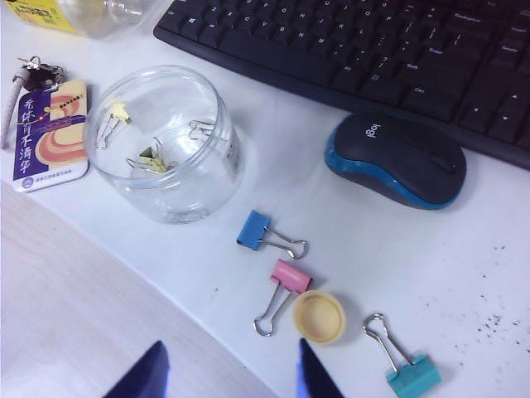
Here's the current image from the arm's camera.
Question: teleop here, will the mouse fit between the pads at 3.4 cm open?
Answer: no

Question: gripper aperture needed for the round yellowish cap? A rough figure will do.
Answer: I'd put it at 3 cm.

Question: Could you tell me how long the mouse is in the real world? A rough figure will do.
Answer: I'd put the mouse at 9 cm.

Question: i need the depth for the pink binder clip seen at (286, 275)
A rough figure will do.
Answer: It's 25 cm away.

